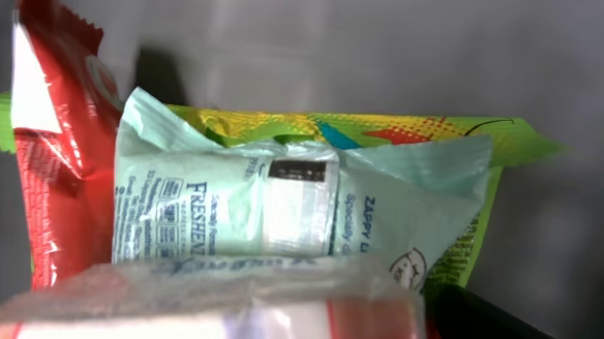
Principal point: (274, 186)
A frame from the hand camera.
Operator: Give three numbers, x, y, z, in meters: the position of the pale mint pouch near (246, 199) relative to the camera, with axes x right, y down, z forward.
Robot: (-0.006, 0.003, 0.073)
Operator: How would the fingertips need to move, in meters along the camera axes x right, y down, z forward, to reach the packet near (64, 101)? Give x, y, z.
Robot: (-0.049, -0.054, -0.015)
